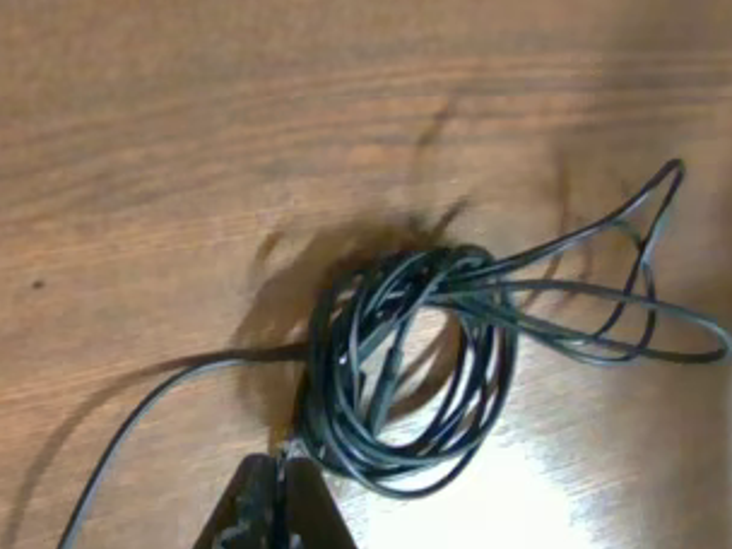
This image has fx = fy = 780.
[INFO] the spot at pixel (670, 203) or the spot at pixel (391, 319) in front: spot at pixel (391, 319)
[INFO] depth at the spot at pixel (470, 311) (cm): 33
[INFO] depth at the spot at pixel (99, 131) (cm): 27
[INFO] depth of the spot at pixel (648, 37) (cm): 40
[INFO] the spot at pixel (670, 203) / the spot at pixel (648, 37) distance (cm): 8
